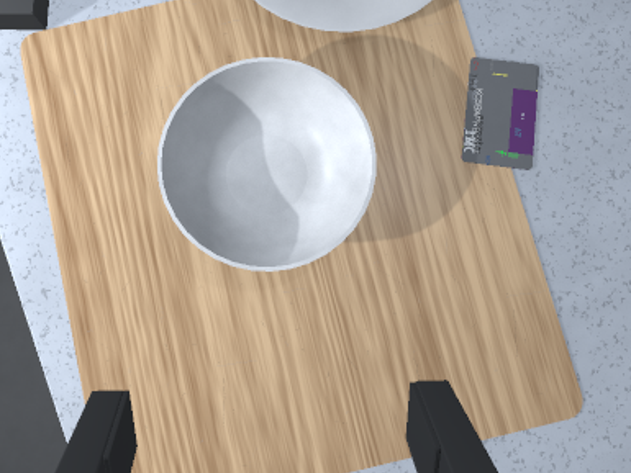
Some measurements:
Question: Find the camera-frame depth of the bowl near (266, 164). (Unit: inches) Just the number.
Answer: 17.3

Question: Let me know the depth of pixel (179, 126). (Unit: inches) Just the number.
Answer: 15.9

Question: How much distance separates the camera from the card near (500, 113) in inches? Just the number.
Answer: 18.2

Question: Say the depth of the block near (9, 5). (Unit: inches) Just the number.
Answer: 16.2

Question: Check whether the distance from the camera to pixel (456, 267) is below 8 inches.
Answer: No.

